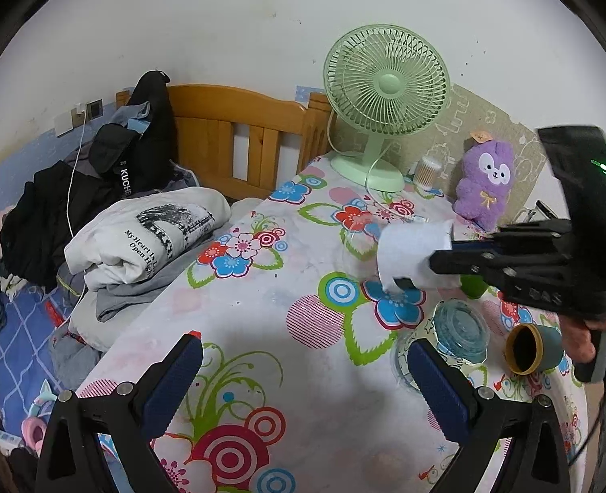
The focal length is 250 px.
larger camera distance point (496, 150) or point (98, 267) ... Point (496, 150).
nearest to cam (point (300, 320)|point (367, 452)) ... Point (367, 452).
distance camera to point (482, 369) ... 20.2 centimeters.
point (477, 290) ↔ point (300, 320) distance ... 25.4 centimeters.
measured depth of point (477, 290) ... 28.2 centimeters.
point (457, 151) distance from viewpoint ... 49.7 centimeters.
